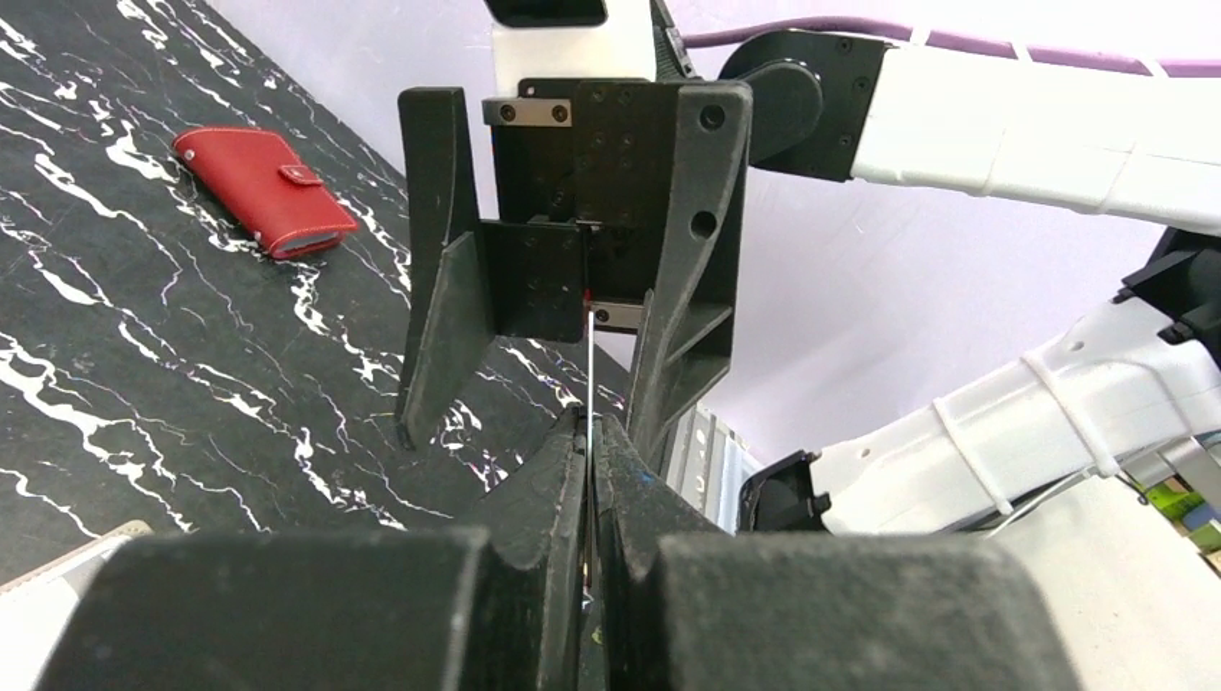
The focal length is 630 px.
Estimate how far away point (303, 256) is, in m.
0.443
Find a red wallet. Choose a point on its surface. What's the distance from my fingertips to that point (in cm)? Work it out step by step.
Where the fingertips would meet: at (589, 425), depth: about 14.9 cm
Red wallet: at (262, 189), depth: about 42.5 cm
Ahead = object depth - fingertip depth = 42.5 - 14.9 = 27.6 cm
Right of the fingertips: about -22.9 cm
Down from the fingertips: about -12.9 cm
Total distance = sqrt(ahead^2 + right^2 + down^2) = sqrt(27.6^2 + (-22.9)^2 + (-12.9)^2) = 38.1 cm
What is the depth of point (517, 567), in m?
0.041
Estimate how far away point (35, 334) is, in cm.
28.7
